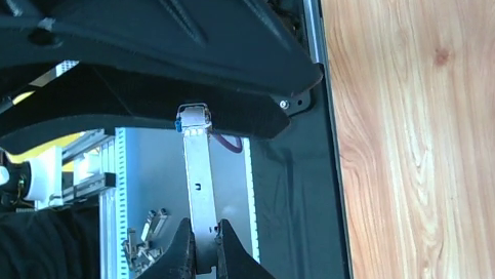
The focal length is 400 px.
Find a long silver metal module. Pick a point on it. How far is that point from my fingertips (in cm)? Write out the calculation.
Where the fingertips would meet: pixel (209, 227), depth ≈ 14.9 cm
Long silver metal module: pixel (198, 174), depth ≈ 12.9 cm
Ahead = object depth − fingertip depth = 12.9 − 14.9 = -2.0 cm
Right of the fingertips ≈ -0.4 cm
Down from the fingertips ≈ -2.0 cm
Distance = √(ahead² + right² + down²) = √((-2.0)² + (-0.4)² + (-2.0)²) = 2.9 cm
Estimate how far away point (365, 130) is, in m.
0.408
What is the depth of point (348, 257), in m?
0.414
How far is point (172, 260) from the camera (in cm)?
10.1
